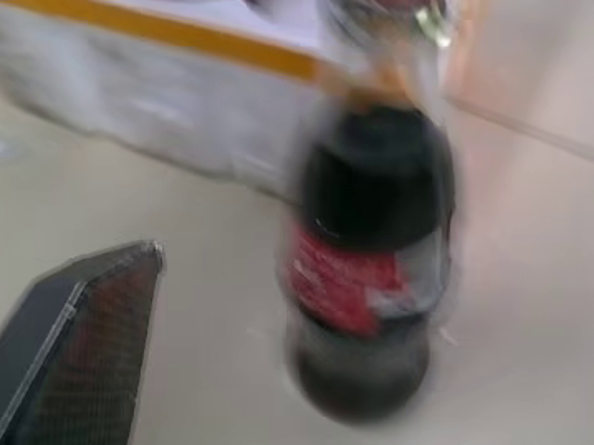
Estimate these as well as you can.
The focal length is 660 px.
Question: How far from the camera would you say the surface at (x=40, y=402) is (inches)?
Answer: around 2.4 in

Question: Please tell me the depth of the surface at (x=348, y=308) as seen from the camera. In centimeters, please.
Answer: around 19.8 cm

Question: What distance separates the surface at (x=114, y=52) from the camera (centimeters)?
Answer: around 28.0 cm

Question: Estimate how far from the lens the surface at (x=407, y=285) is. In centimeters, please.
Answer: around 19.1 cm

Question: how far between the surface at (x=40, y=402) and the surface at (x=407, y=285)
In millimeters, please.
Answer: around 142 mm

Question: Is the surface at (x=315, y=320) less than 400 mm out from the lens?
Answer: yes

